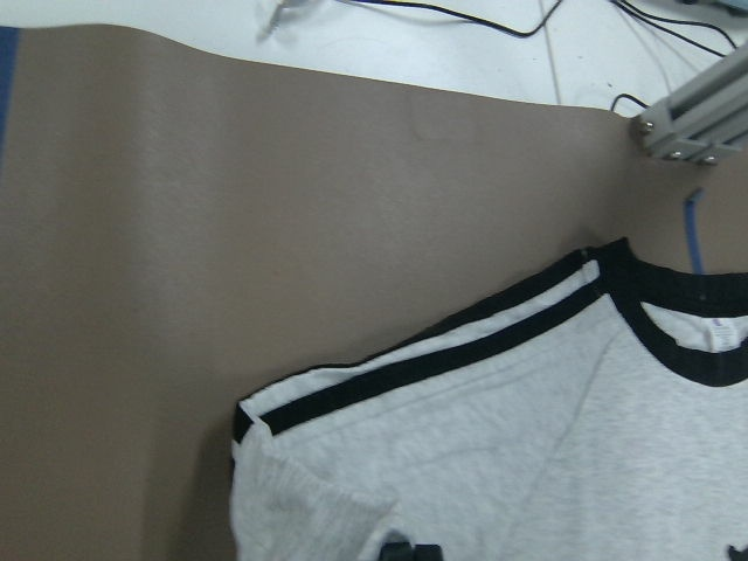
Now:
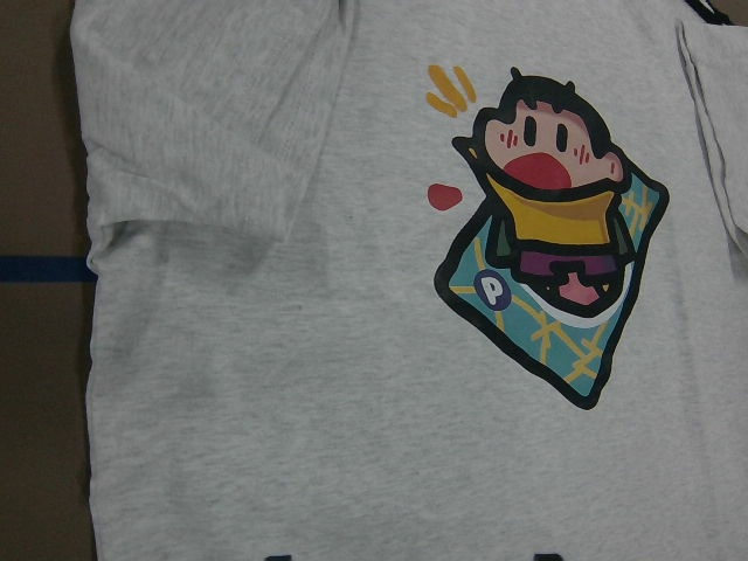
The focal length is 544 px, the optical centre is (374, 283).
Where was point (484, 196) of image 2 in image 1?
out of view
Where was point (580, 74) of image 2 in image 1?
out of view
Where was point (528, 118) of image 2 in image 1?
out of view
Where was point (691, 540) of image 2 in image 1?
out of view
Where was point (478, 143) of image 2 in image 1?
out of view
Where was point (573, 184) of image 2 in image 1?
out of view
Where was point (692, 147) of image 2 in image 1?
out of view
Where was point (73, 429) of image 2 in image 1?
out of view
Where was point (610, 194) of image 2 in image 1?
out of view
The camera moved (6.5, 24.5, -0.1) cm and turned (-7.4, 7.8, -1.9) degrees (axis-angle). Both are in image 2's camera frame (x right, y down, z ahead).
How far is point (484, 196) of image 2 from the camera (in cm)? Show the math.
Same point in image 1: out of view, so can't triangulate
Depth by eye ~ 31.6 cm
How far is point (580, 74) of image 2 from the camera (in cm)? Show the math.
Same point in image 1: out of view, so can't triangulate
Depth by eye ~ 37.3 cm
